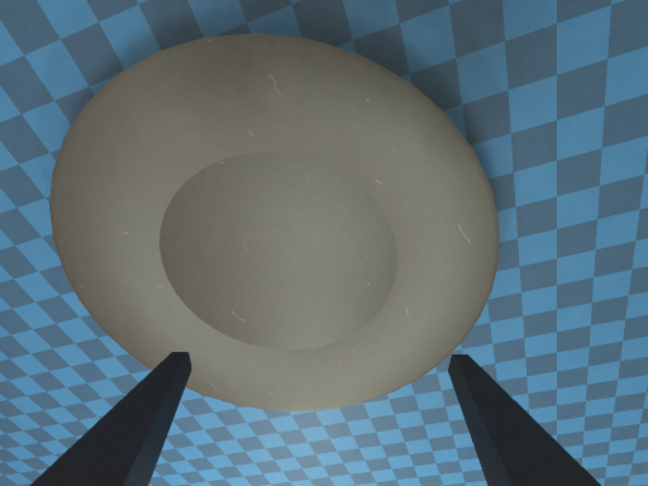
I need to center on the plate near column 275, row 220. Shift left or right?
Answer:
Left.
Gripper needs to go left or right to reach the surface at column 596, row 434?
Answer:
Right.
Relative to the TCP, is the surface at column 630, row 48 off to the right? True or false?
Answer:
True.
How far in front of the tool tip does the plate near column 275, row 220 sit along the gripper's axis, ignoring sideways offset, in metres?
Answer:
0.108 metres.
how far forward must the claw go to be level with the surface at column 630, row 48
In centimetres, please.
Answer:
10.0 centimetres.
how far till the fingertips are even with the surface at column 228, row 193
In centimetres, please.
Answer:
10.8 centimetres.
